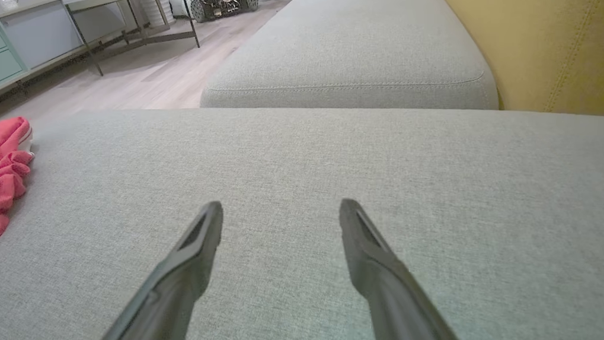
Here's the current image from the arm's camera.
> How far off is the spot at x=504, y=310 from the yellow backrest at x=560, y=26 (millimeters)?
Somewhere around 424 millimeters.
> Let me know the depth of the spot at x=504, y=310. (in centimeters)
Around 15.3 centimeters.
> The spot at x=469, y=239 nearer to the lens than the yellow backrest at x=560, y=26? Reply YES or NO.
YES.
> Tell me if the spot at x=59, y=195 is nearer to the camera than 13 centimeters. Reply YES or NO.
NO.
